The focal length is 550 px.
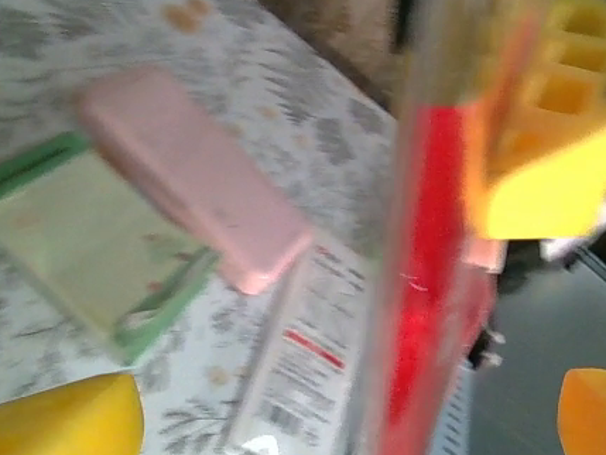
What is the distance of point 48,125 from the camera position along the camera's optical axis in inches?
16.16

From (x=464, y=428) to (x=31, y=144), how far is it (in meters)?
0.43

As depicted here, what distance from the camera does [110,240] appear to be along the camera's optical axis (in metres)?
0.37

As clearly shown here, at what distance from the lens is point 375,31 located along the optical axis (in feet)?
2.33

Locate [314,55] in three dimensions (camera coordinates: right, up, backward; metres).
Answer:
(0.014, 0.215, -0.679)

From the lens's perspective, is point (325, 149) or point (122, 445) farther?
point (325, 149)

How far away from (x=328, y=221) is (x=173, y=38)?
235 mm

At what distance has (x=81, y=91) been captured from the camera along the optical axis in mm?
443

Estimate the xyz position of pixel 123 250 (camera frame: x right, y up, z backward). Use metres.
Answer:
(-0.117, -0.015, -0.371)

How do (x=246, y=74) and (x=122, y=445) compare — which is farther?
(x=246, y=74)

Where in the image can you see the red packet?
(430, 279)

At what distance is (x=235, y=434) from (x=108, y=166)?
0.22 meters

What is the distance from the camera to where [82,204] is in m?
0.38

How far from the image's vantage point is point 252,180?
464 mm

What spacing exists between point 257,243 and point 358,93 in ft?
1.10

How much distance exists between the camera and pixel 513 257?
0.42 m

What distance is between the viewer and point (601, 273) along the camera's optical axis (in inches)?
32.95

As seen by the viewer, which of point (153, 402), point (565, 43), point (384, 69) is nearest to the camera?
point (565, 43)
